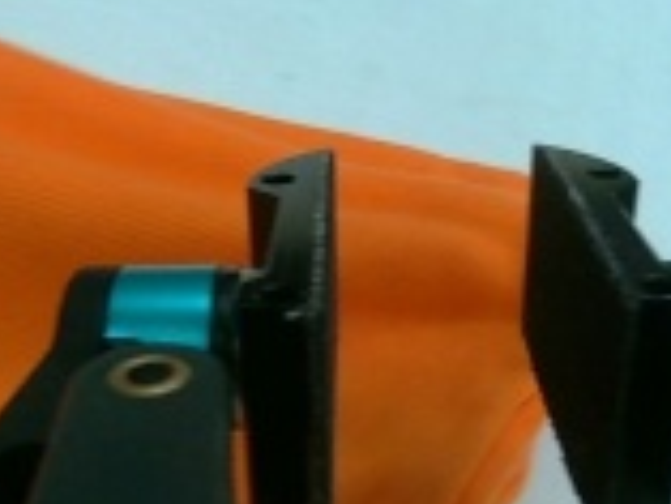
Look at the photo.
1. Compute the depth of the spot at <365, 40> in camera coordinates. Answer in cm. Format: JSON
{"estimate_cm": 19.8}
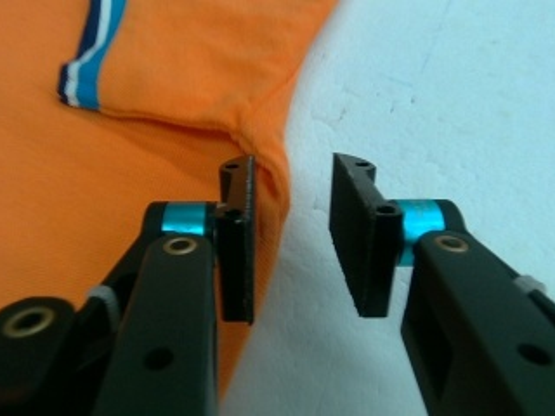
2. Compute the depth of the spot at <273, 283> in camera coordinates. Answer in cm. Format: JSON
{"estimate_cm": 11.9}
